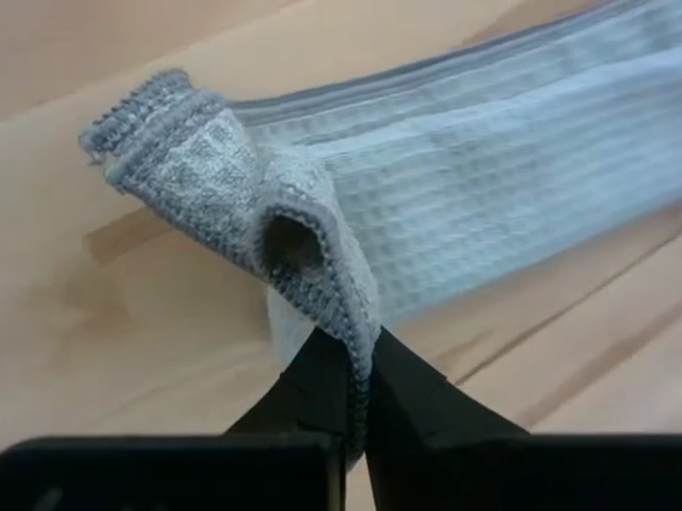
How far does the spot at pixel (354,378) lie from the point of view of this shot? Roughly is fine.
It's 9 cm away.

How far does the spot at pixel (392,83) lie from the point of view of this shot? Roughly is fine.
It's 19 cm away.

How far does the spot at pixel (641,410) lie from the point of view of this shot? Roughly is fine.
It's 26 cm away.

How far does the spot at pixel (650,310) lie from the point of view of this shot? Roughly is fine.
It's 26 cm away.

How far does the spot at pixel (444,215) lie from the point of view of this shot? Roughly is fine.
It's 20 cm away.

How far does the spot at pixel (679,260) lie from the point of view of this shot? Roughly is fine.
It's 26 cm away.

